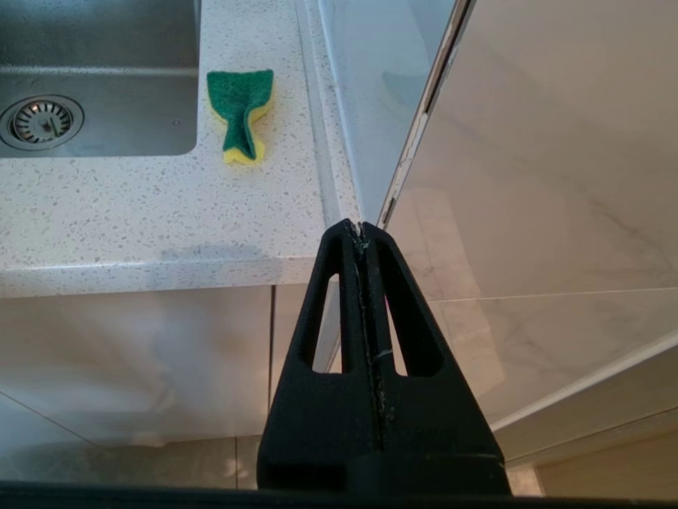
Operator: What distance is there between the green-and-yellow sponge at (241, 114) and point (423, 73), in inches?
Robot: 8.2 in
Operator: Report the depth value at the green-and-yellow sponge at (241, 114). [inches]
Robot: 14.2 in
Operator: Can you tell if point (369, 85) is closer to the camera than point (424, 104)?
Robot: no
Operator: I'm wondering how far point (424, 104) is from point (328, 107). [inches]
Robot: 6.6 in
Operator: At what distance from the camera does point (69, 321) appear, in inches?
Robot: 14.5 in
Operator: How far does point (68, 302) sit from point (369, 85), in inches?
Robot: 10.9 in
